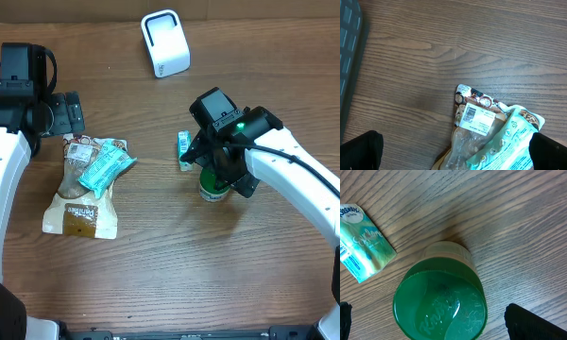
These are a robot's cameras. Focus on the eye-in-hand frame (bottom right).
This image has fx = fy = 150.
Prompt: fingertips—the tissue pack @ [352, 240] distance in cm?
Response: approx. 9.4 cm

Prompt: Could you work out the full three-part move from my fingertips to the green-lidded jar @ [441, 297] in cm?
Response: right by 0.6 cm, up by 0.5 cm, forward by 0.6 cm

